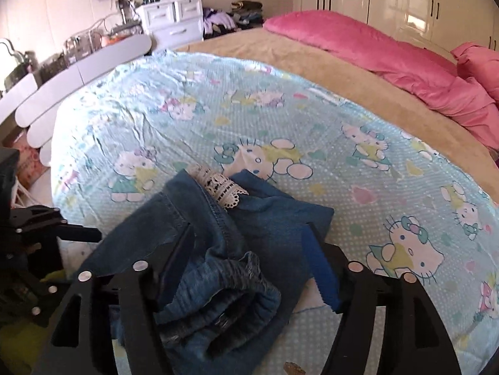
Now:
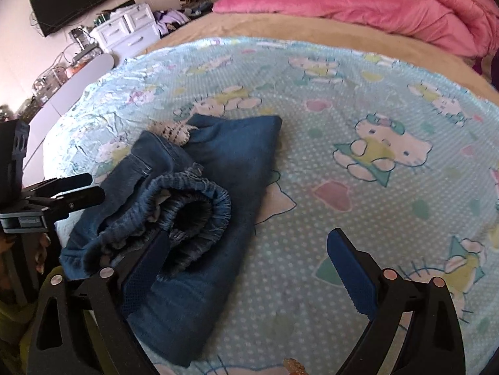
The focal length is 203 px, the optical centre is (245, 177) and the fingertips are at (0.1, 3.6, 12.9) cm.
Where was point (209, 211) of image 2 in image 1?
[253, 297]
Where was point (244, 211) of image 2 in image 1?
[285, 305]
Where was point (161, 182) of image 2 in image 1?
[223, 282]
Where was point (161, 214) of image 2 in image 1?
[211, 302]
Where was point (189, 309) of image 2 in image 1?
out of view
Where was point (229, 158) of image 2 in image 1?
[278, 244]
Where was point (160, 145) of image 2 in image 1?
[206, 204]
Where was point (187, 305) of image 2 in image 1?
out of view
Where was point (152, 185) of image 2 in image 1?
[209, 277]
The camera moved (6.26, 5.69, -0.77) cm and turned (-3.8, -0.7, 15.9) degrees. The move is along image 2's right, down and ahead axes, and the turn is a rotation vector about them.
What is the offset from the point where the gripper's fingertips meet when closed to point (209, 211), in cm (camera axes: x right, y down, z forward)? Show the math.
Match in image 1: (253, 297)
Lens distortion: too large to triangulate
Estimated depth ≈ 15.1 cm
Right of the camera = (x - centre x) * depth / focal length = (209 - 245) * 15.1 / 203 = -2.7 cm
Down from the camera = (y - centre y) * depth / focal length = (211 - 177) * 15.1 / 203 = 2.5 cm
From the fingertips = (right, down, depth) - fingertips = (-2.7, 2.5, 15.1) - (0.1, 3.6, 12.9) = (-2.8, -1.1, 2.2) cm
Between the fingers? no
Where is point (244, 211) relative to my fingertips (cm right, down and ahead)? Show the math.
Match in image 1: (285, 305)
Lens distortion: too large to triangulate
Estimated depth ≈ 15.7 cm
Right of the camera = (x - centre x) * depth / focal length = (244 - 245) * 15.7 / 203 = -0.1 cm
Down from the camera = (y - centre y) * depth / focal length = (211 - 177) * 15.7 / 203 = 2.6 cm
From the fingertips = (right, down, depth) - fingertips = (-0.1, 2.6, 15.7) - (0.1, 3.6, 12.9) = (-0.2, -1.0, 2.8) cm
Between the fingers? no
